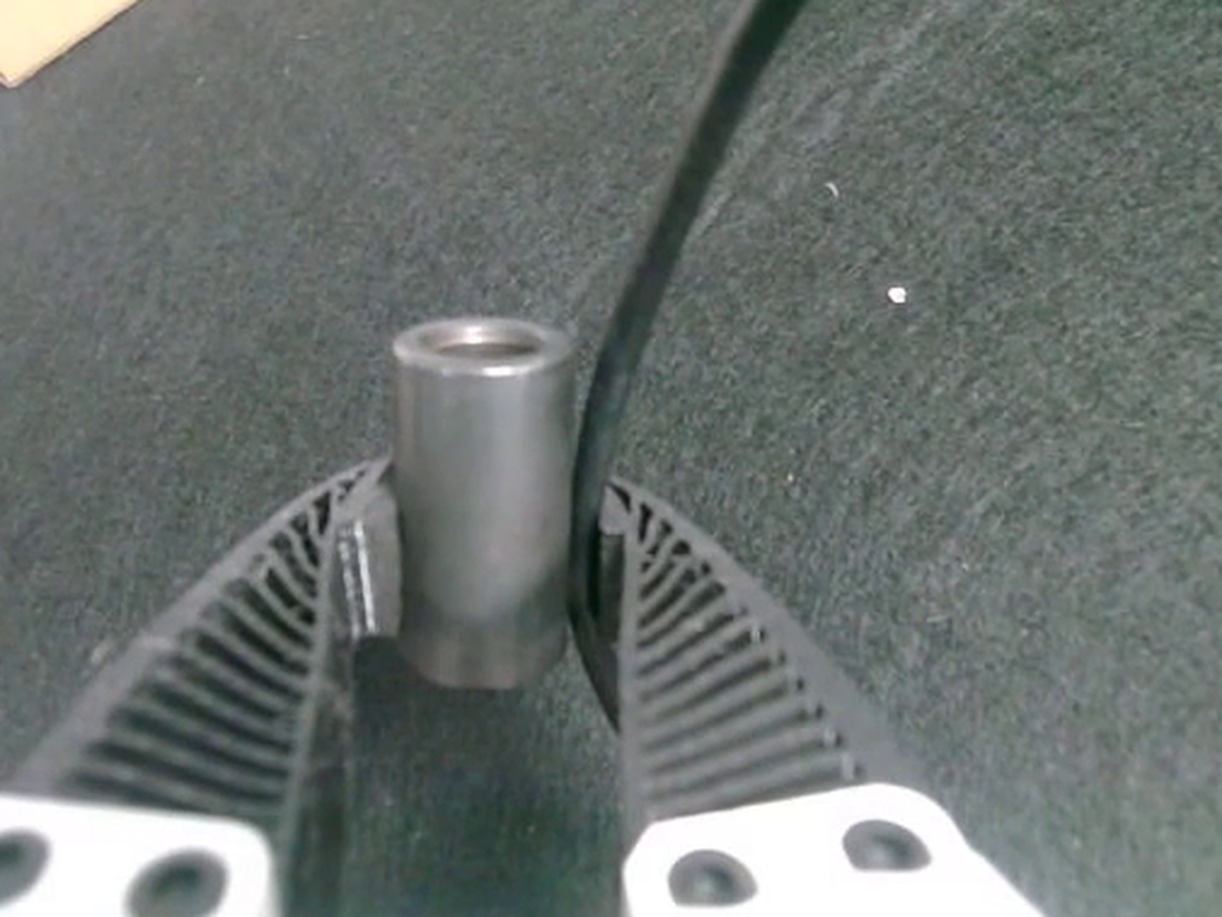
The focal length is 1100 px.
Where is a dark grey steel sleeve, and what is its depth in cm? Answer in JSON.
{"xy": [480, 448], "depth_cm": 11.3}
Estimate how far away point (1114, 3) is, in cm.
18.6
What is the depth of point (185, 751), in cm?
8.5
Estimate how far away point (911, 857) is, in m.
0.08
